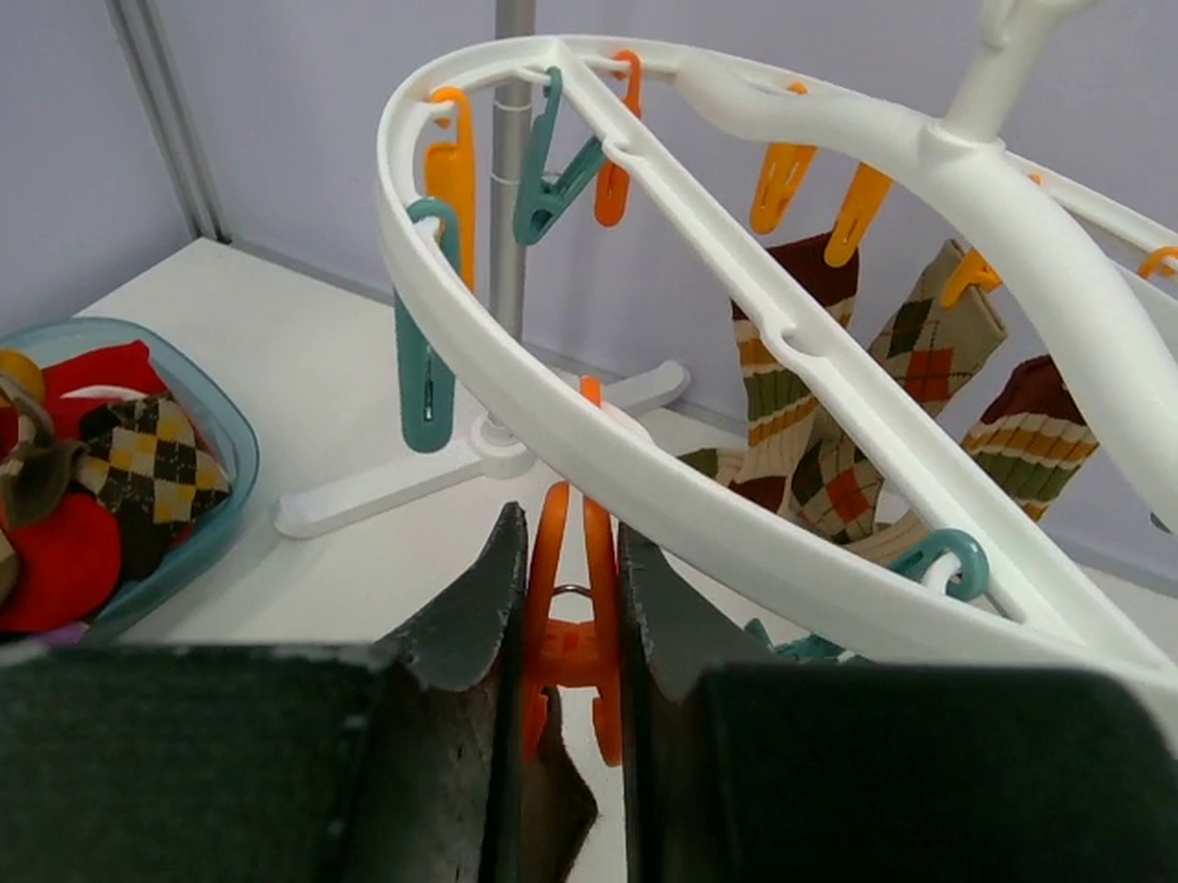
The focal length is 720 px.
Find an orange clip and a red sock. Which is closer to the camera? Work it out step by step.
Orange clip: pixel (565, 653), depth ≈ 11.4 cm
Red sock: pixel (67, 552), depth ≈ 38.8 cm
Comparison: 11.4 < 38.8
Closer to the camera: orange clip
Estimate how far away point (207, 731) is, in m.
0.032
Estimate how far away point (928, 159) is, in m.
0.210
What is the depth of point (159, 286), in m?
0.726
